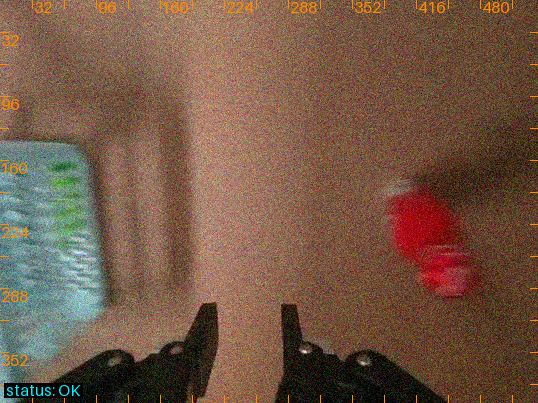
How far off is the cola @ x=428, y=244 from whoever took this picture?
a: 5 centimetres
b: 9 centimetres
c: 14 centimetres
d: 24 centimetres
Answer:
d: 24 centimetres
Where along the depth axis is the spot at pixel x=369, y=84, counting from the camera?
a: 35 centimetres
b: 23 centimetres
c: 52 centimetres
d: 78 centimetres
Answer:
a: 35 centimetres
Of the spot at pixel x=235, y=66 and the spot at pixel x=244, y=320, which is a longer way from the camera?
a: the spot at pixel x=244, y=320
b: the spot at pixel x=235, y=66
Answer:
a: the spot at pixel x=244, y=320
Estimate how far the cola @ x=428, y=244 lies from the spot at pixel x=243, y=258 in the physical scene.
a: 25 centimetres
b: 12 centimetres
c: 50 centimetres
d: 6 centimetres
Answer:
a: 25 centimetres
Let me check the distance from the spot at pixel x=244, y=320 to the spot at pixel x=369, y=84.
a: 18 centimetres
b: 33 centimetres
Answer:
b: 33 centimetres
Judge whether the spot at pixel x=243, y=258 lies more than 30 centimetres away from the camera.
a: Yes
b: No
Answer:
a: Yes
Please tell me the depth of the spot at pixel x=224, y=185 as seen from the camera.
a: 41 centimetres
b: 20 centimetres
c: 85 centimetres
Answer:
a: 41 centimetres
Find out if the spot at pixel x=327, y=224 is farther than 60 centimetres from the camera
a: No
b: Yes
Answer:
a: No
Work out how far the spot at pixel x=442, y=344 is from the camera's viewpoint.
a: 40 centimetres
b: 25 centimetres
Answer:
a: 40 centimetres
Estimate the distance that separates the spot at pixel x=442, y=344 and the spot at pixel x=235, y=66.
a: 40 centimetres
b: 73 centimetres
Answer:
a: 40 centimetres
